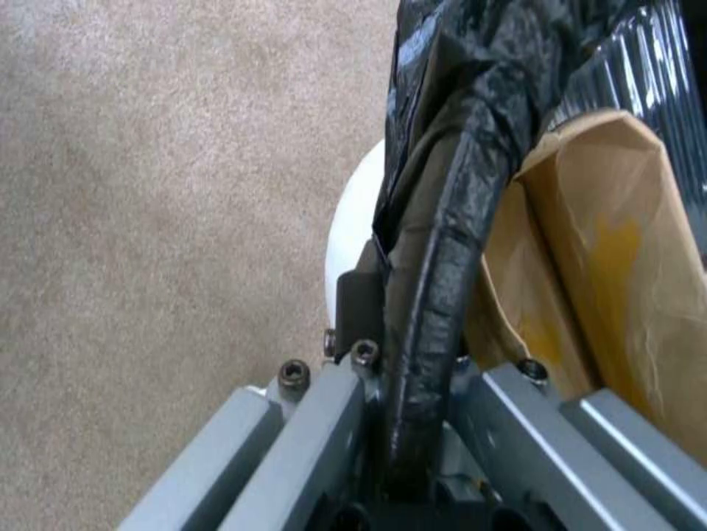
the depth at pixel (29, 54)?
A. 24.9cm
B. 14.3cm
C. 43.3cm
C
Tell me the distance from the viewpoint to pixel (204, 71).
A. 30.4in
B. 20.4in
B
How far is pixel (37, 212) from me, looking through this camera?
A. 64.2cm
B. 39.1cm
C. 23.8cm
B
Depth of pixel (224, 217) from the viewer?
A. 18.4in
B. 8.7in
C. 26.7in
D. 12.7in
A
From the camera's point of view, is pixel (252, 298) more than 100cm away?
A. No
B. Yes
A
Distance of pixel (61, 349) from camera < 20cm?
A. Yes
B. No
B
